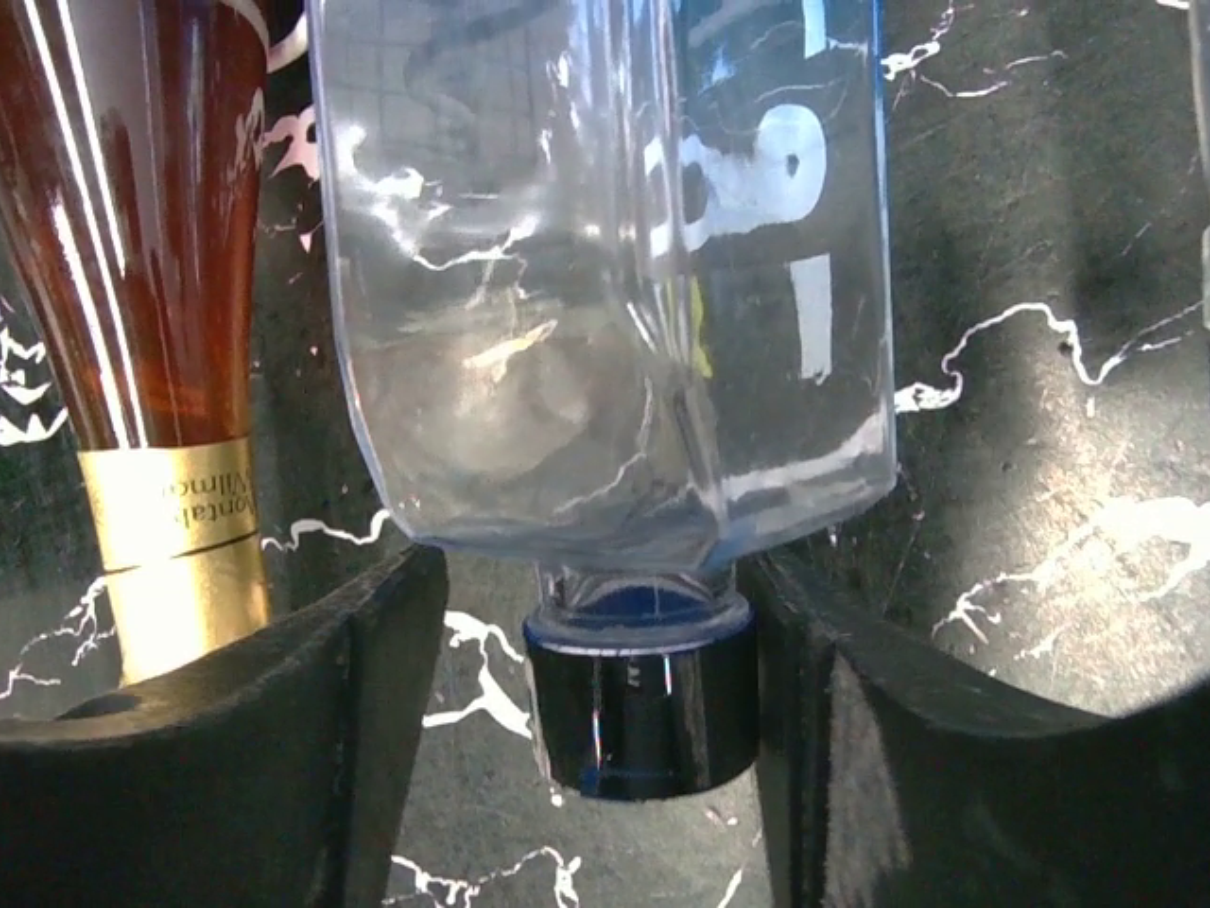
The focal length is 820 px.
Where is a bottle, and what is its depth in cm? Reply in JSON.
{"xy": [602, 159], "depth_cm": 9.3}
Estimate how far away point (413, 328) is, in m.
0.106
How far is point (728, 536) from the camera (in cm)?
10.4
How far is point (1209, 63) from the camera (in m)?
0.085
